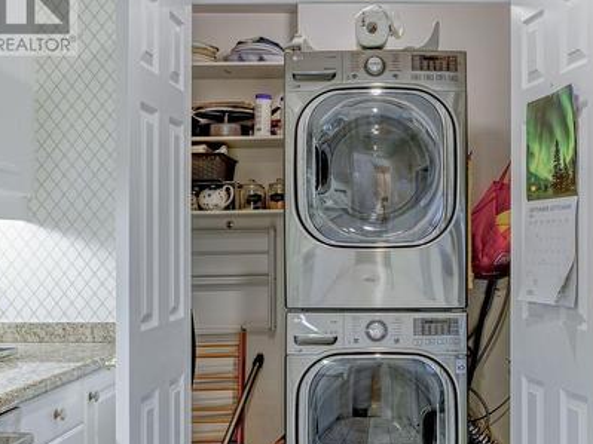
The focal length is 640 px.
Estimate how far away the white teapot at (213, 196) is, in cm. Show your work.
Edges: (197, 197), (234, 197)
Physical size ≈ 18.2 cm
Size in pixels = 234 - 197 = 37 px
Distance = focal length * physical size / size in pixels = 640 * 18.2 / 37 = 314.8 cm
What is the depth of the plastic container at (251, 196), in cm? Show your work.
Edges: (252, 179), (252, 210)
Physical size ≈ 15.4 cm
Size in pixels = 210 - 179 = 31 px
Distance = focal length * physical size / size in pixels = 640 * 15.4 / 31 = 317.9 cm
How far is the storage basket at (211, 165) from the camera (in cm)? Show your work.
Edges: (191, 167), (236, 167)
Physical size ≈ 21.8 cm
Size in pixels = 236 - 191 = 45 px
Distance = focal length * physical size / size in pixels = 640 * 21.8 / 45 = 310.0 cm
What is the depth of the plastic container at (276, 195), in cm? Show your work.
Edges: (277, 178), (277, 209)
Physical size ≈ 15.8 cm
Size in pixels = 209 - 178 = 31 px
Distance = focal length * physical size / size in pixels = 640 * 15.8 / 31 = 326.2 cm
